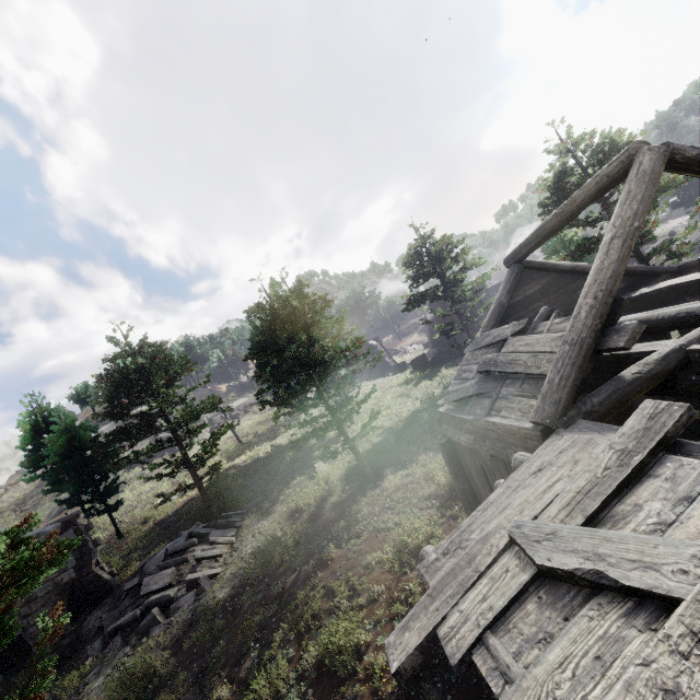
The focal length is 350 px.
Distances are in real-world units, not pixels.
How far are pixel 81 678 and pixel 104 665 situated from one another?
77 cm

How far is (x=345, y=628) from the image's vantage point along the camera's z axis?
8.36 m

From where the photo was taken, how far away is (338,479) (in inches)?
650

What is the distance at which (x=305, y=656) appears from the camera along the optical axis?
814cm

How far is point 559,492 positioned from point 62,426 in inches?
1066

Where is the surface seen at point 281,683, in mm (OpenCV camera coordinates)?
(-1585, 7724, 8117)

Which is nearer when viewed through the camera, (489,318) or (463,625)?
(463,625)

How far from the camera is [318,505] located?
587 inches

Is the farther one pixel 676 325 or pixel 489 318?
pixel 489 318

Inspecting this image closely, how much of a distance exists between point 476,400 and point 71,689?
16.5 metres

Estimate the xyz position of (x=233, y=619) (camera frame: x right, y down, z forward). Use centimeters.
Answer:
(-361, 836, 1085)

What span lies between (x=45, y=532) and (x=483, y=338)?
701 inches

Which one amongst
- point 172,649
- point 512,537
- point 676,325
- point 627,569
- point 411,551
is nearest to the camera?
point 627,569

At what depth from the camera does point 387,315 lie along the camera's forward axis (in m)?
64.6

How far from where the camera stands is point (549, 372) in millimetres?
5402

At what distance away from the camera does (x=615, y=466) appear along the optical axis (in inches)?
138

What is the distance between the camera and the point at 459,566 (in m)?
3.94

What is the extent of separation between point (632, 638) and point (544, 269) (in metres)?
10.3

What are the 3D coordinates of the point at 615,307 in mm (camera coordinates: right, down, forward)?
(4201, -667, 5543)

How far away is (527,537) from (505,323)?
7.86m

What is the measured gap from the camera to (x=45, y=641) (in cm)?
677

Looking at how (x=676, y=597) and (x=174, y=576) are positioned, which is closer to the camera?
(x=676, y=597)

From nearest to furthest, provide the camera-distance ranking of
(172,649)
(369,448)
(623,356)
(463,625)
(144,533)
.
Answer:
(463,625), (623,356), (172,649), (369,448), (144,533)
